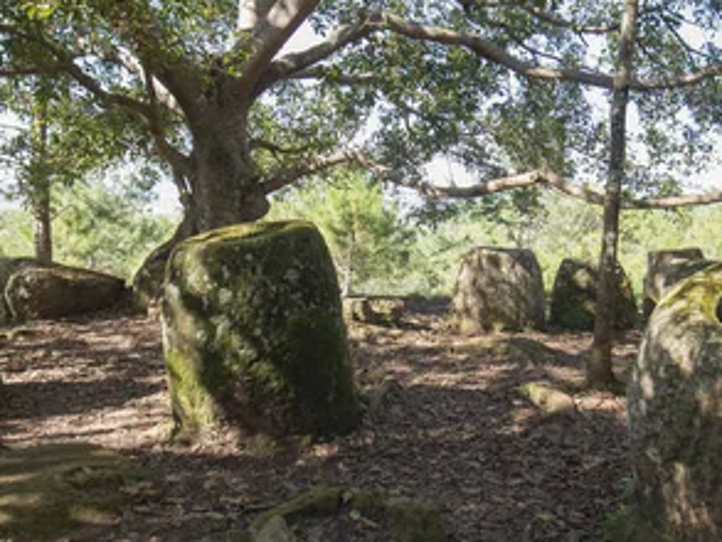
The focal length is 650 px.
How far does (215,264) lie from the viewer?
5578 millimetres

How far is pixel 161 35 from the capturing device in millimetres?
7746

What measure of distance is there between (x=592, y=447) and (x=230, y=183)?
789 centimetres

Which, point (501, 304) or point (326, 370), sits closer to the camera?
point (326, 370)

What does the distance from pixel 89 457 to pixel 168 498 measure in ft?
2.96

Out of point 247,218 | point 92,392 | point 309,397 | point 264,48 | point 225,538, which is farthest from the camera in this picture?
point 247,218

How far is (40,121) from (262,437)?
931 cm

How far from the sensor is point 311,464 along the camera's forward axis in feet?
17.4

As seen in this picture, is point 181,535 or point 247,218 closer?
point 181,535

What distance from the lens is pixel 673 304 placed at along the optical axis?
416 cm

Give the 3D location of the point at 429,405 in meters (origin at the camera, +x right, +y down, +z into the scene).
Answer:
(0.75, 1.44, 6.75)

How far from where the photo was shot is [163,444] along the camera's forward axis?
5.73 metres

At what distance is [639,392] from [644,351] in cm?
29

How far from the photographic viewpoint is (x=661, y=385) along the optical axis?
12.5ft

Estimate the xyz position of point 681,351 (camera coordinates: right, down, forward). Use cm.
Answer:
(194, 49, 376)

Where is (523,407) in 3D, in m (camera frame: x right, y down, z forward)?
(1.72, 1.45, 6.61)

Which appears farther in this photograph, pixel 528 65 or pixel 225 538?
pixel 528 65

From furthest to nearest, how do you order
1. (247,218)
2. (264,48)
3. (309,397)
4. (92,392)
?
(247,218) > (264,48) > (92,392) > (309,397)

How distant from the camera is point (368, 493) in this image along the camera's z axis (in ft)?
14.2

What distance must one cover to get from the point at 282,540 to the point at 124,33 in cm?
660

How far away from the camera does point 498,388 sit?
7.32 m

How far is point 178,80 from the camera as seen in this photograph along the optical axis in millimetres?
10003

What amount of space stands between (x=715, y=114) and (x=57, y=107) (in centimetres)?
1182
